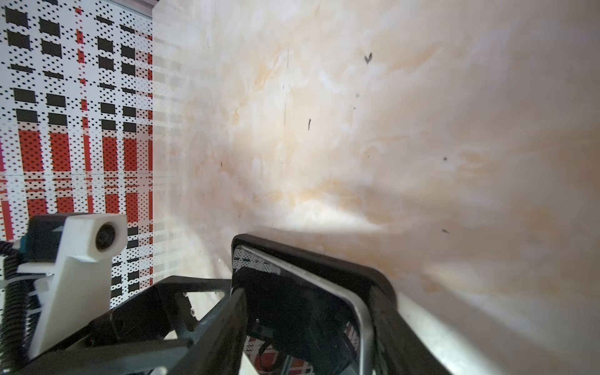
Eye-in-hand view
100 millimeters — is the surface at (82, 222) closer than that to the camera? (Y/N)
N
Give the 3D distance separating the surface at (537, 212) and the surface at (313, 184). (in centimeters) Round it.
10 centimeters
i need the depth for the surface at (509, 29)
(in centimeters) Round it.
7 centimeters
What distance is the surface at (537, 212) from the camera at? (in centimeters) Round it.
7 centimeters
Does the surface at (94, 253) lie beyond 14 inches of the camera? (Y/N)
N
